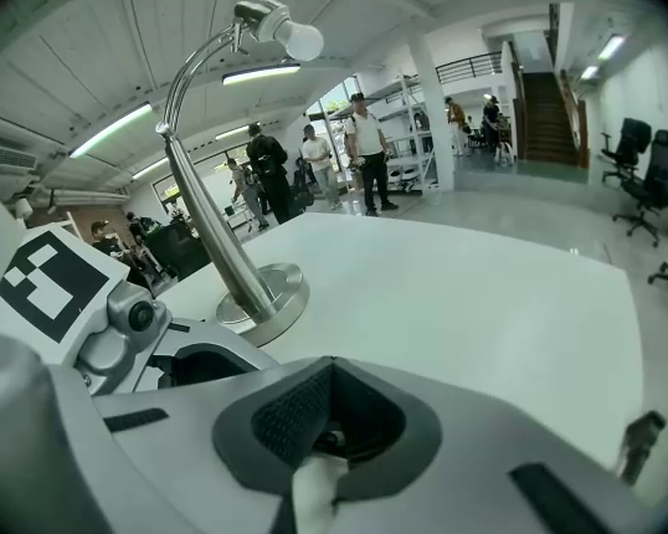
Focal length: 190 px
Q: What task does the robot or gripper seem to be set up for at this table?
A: Fitting or removing a bulb
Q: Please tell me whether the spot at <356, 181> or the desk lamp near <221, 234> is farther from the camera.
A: the spot at <356, 181>
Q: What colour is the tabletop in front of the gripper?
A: The tabletop is white.
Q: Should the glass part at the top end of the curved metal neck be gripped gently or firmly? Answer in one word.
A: Gently
